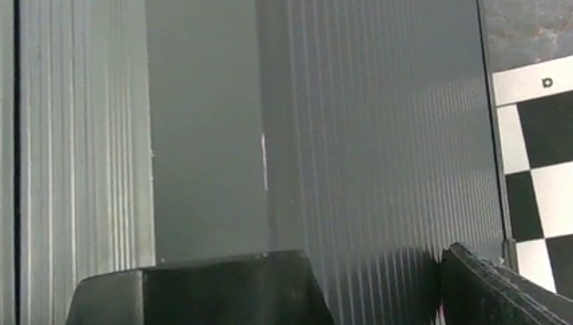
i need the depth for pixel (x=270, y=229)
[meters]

Roughly 0.090 meters.

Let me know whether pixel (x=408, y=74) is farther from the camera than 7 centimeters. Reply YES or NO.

YES

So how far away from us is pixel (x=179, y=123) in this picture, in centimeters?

The depth is 9.2 centimeters.

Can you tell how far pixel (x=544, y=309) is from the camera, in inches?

About 3.8 inches from the camera.

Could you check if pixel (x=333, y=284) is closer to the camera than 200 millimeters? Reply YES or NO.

YES

